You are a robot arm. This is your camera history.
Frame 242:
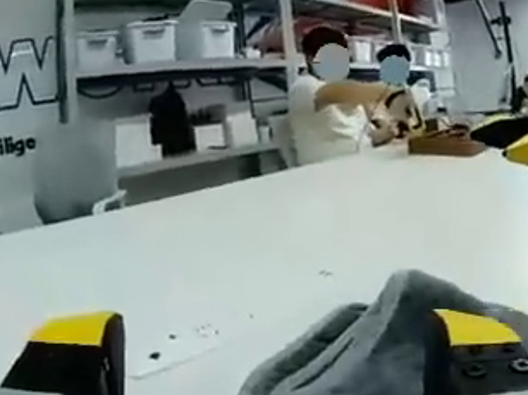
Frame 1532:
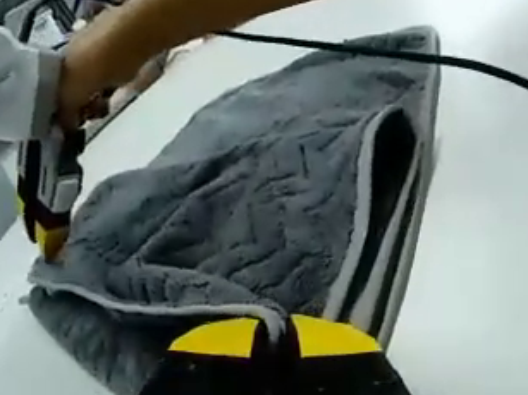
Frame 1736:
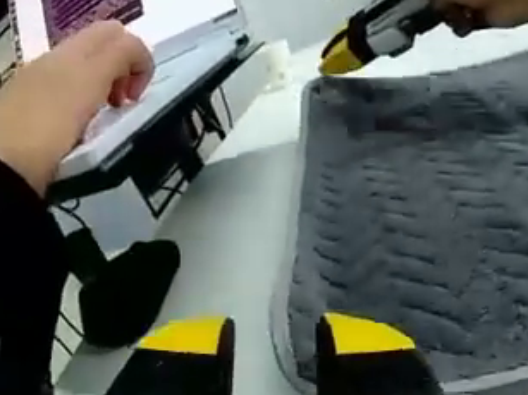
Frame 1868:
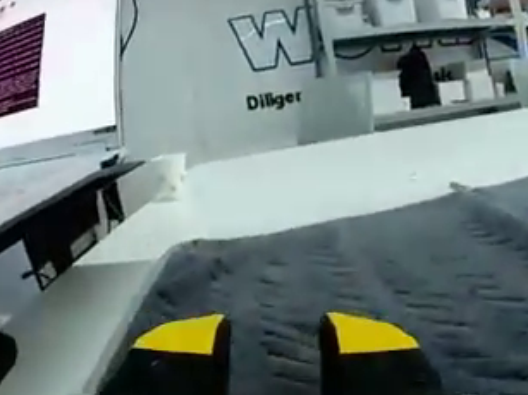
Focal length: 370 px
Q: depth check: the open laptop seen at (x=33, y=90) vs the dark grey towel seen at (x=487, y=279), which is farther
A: the open laptop
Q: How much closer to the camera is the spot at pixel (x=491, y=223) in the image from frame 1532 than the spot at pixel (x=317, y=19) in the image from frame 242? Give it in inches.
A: 120.2 inches
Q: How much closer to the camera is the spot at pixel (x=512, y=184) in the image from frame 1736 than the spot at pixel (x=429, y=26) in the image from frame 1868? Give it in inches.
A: 69.8 inches
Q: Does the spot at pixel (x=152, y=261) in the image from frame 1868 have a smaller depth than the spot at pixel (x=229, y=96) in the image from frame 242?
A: yes
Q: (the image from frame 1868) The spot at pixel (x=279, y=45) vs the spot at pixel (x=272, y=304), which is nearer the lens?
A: the spot at pixel (x=272, y=304)
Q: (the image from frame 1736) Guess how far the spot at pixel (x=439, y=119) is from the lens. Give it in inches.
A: 11.0 inches
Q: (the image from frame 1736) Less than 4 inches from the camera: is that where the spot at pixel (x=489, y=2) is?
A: no
